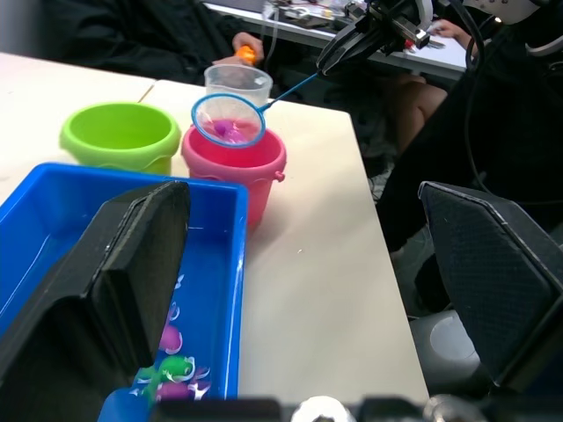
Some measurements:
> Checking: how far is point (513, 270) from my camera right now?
roughly 6.3cm
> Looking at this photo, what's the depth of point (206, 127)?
roughly 37.2cm
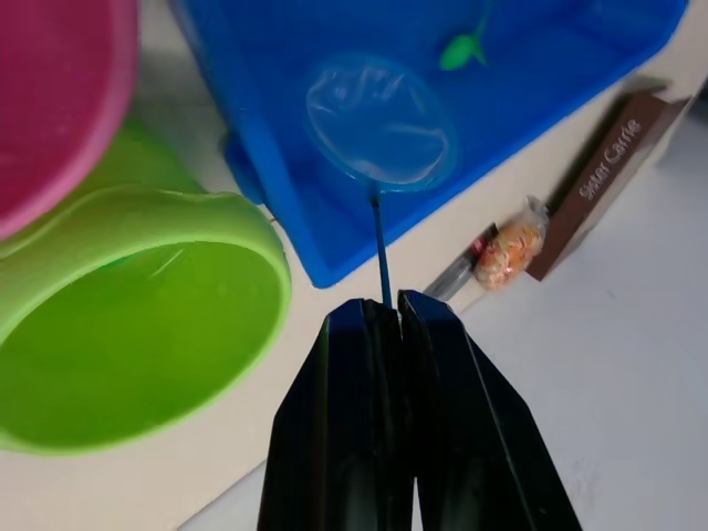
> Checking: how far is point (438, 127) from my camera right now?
roughly 19.7cm
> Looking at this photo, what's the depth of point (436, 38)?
roughly 23.5cm
